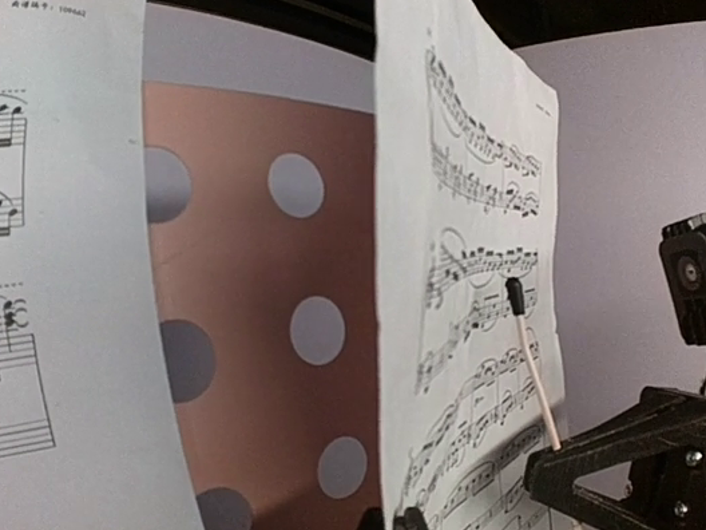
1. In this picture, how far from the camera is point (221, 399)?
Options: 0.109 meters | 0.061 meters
0.109 meters
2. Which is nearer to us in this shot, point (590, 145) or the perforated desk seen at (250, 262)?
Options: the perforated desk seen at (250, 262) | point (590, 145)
the perforated desk seen at (250, 262)
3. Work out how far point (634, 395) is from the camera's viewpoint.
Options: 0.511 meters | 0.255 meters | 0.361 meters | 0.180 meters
0.511 meters
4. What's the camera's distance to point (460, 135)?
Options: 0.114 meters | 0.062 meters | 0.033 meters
0.114 meters
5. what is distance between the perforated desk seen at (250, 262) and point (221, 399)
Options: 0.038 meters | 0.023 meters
0.038 meters
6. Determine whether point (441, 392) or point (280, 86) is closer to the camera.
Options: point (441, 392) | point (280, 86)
point (441, 392)
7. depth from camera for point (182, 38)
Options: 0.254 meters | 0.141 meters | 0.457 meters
0.457 meters
